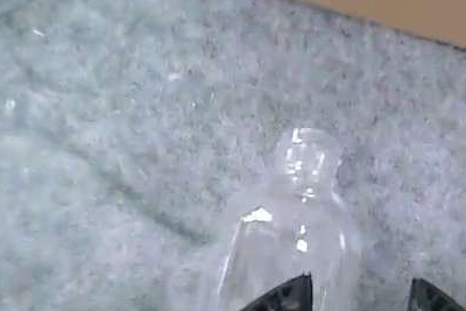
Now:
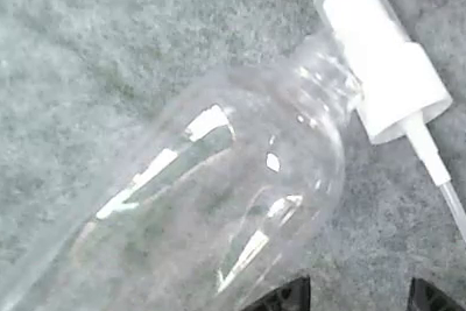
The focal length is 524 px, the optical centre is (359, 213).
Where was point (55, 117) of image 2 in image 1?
[66, 214]
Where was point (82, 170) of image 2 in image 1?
[88, 260]
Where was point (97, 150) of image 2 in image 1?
[102, 243]
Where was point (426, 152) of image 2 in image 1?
moved
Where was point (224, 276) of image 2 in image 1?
out of view
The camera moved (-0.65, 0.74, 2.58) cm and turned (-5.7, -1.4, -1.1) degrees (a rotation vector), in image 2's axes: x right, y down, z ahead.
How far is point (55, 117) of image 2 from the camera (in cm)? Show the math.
Same point in image 1: (66, 214)
Lens distortion: small
Without the rotation = (66, 214) rotated by (5.7, 1.4, 1.1) degrees = (82, 157)
Parallax in y = 157 - 117 = 40 px
Pixels from centre = 157 - 213 = -56 px
Depth = (focal length · move down - pixels from centre · move ahead) / parallax = (524 · 0.74 - (-56) · 2.58) / 40 = (387.76 - (-144.48)) / 40 = 532.24 / 40 = 13.3 cm
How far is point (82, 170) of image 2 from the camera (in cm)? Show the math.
Same point in image 1: (88, 260)
Lens distortion: small
Without the rotation = (88, 260) rotated by (5.7, 1.4, 1.1) degrees = (105, 202)
Parallax in y = 202 - 170 = 32 px
Pixels from centre = 202 - 213 = -11 px
Depth = (focal length · move down - pixels from centre · move ahead) / parallax = (524 · 0.74 - (-11) · 2.58) / 32 = (387.76 - (-28.38)) / 32 = 416.14 / 32 = 13.0 cm
